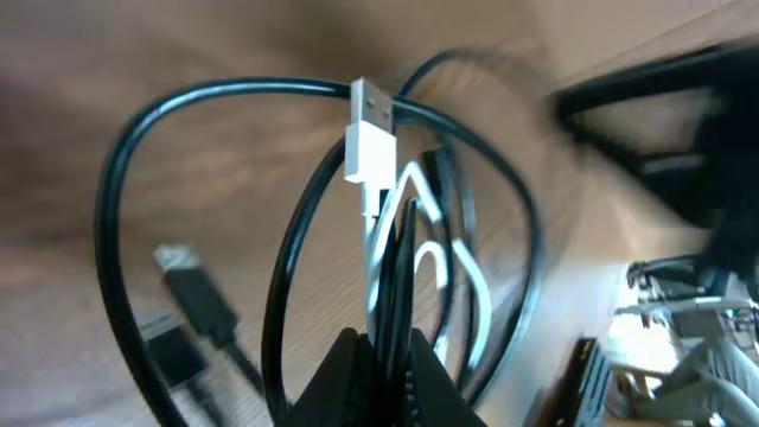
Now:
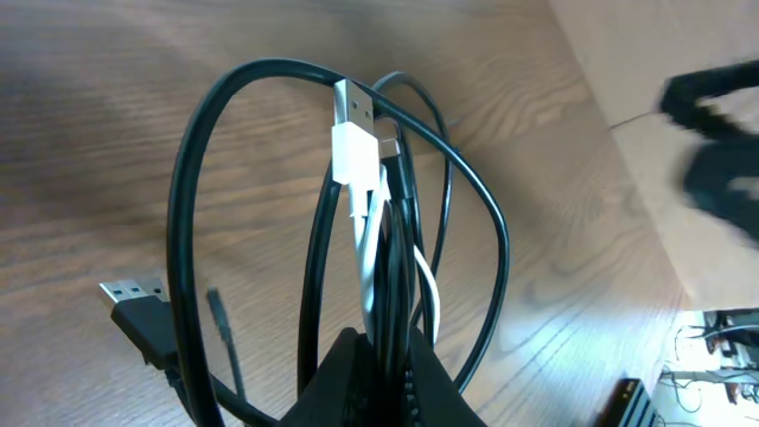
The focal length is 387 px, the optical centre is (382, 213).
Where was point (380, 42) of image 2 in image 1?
out of view
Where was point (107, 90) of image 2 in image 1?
out of view
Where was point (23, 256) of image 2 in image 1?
out of view
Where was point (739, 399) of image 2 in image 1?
[651, 324]
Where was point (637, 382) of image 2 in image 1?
[594, 341]
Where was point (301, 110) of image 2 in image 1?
[214, 59]
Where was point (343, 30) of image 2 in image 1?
out of view
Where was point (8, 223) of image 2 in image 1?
out of view
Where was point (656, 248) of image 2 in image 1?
[604, 203]
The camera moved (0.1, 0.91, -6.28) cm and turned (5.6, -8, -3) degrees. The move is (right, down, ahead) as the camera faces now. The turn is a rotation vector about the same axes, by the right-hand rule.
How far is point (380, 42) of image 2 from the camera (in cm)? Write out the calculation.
Same point in image 1: out of view, so can't triangulate
Depth: about 44.2 cm
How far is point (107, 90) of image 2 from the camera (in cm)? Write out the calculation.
Same point in image 1: out of view, so can't triangulate
Depth: about 26.2 cm
